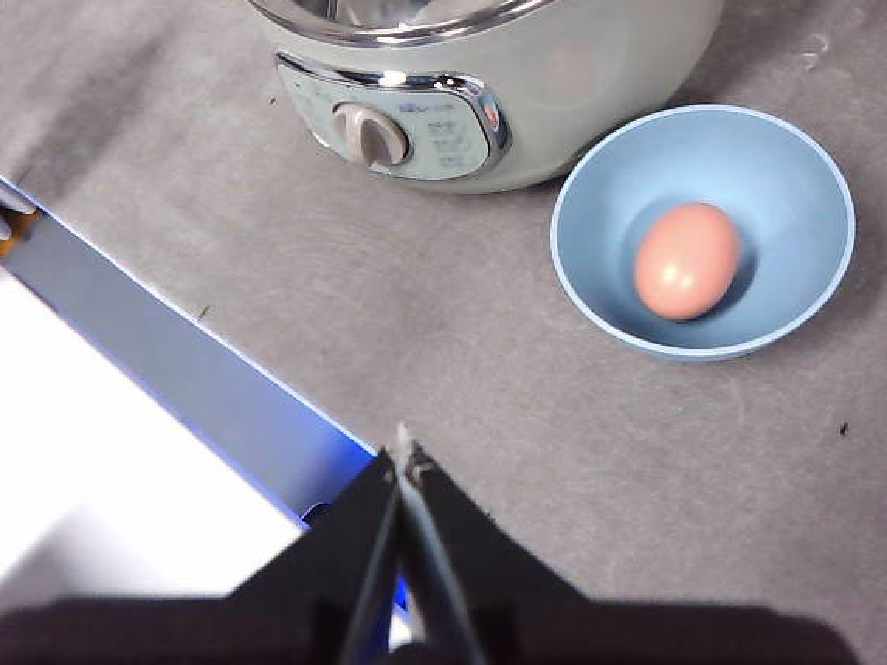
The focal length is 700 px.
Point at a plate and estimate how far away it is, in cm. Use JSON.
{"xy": [794, 208], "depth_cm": 32.0}
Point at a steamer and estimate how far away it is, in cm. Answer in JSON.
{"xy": [577, 67], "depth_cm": 30.4}
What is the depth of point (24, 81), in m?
0.581
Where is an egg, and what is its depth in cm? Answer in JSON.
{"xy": [686, 261], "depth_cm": 31.5}
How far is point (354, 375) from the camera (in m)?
0.389
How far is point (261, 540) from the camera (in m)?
0.375
